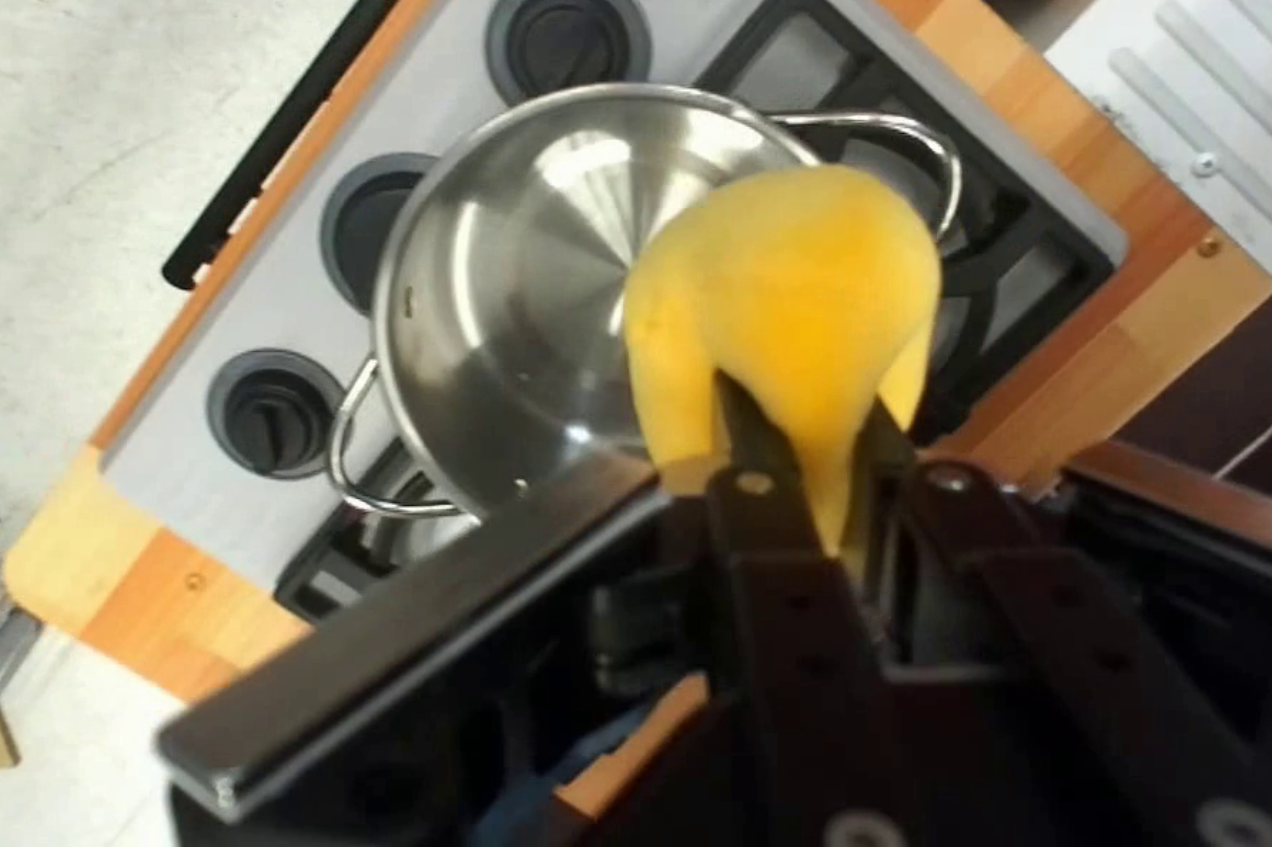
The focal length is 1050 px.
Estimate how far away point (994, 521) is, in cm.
12.3
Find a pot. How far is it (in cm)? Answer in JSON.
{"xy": [535, 210], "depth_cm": 27.8}
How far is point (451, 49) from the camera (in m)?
0.312
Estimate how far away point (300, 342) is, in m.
0.339
